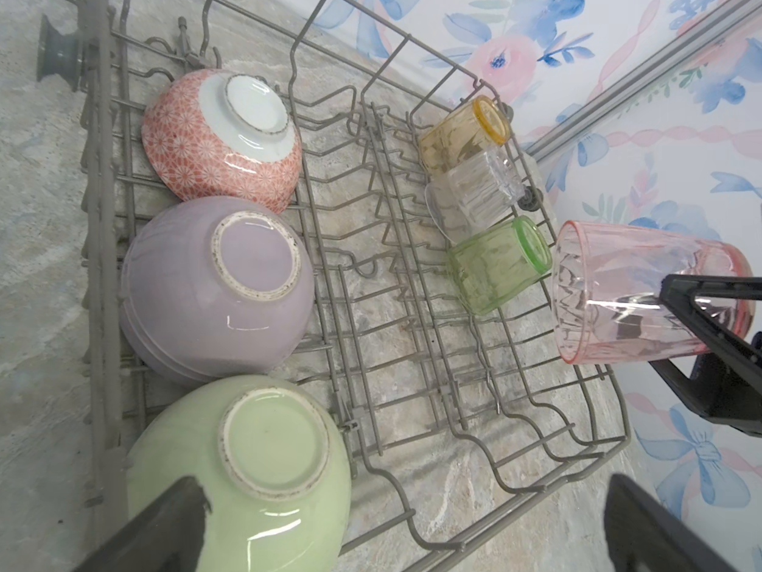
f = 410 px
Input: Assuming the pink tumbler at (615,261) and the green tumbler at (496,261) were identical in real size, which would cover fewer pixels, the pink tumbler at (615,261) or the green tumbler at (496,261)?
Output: the green tumbler
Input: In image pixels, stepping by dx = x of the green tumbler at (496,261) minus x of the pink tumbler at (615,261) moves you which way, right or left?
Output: left
